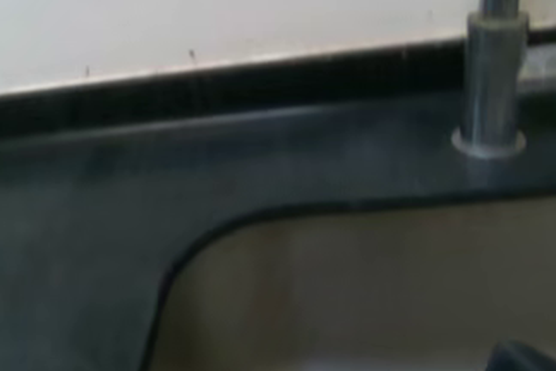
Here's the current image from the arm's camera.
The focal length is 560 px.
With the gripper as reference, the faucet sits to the right.
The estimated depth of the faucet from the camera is 14.4 inches.
